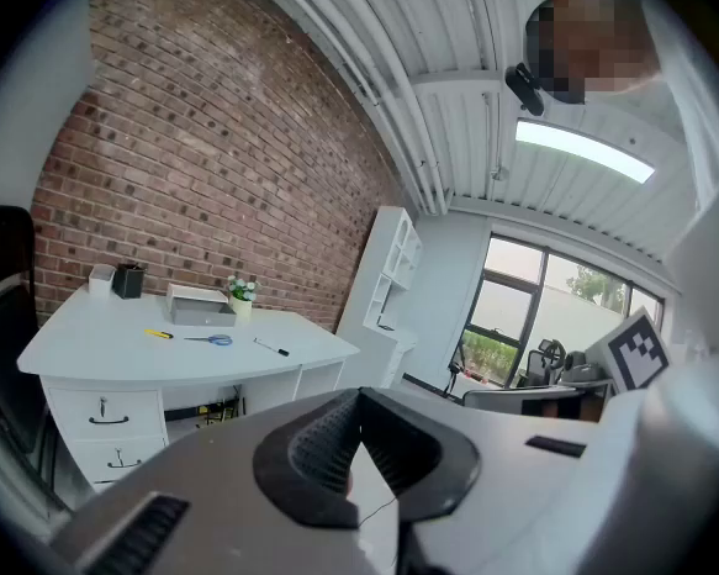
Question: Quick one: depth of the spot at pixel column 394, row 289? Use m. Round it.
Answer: 2.72 m.

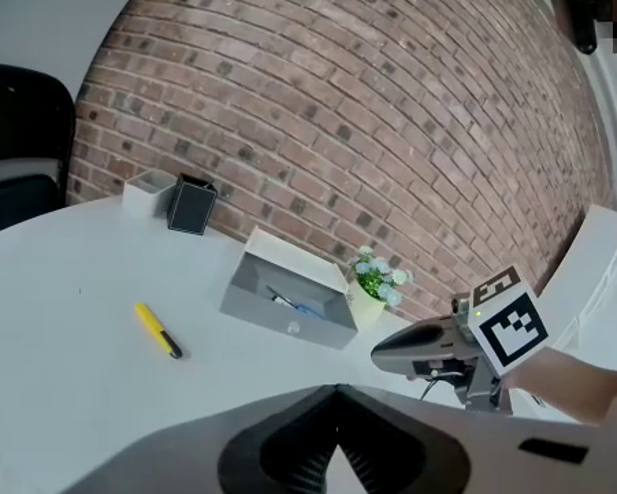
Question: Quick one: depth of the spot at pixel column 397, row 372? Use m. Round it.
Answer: 0.19 m.

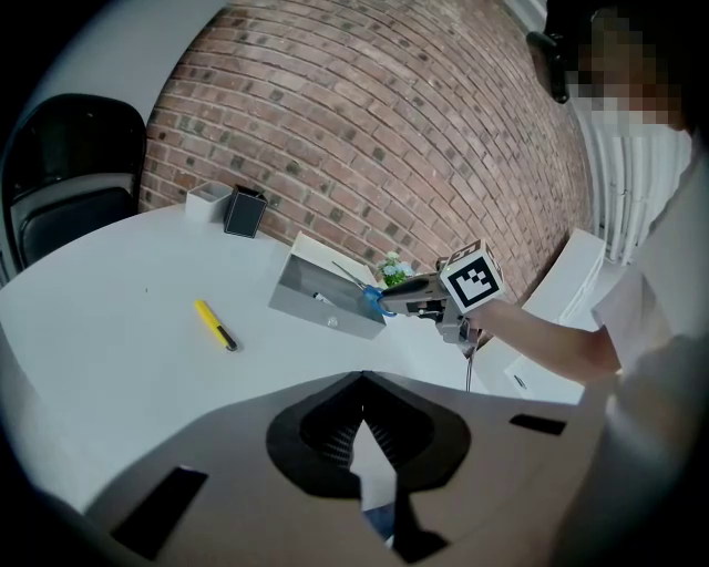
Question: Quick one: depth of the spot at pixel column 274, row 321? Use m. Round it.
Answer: 0.26 m.

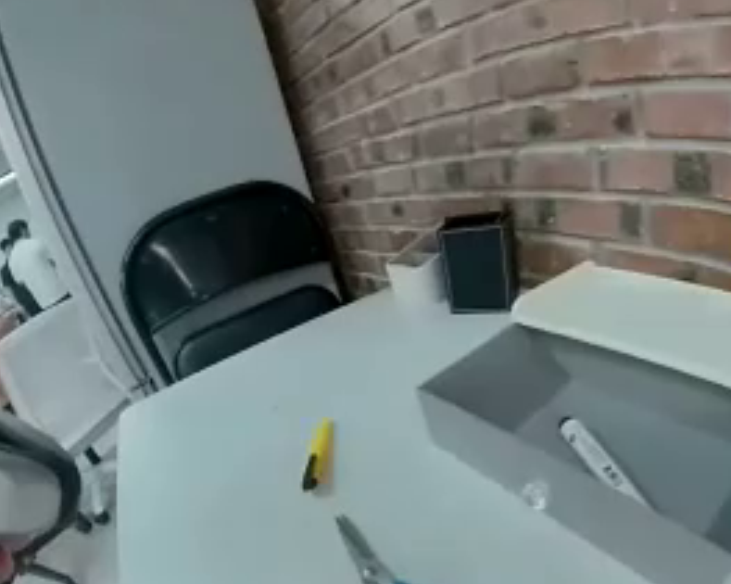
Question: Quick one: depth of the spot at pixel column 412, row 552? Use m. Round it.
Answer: 0.23 m.

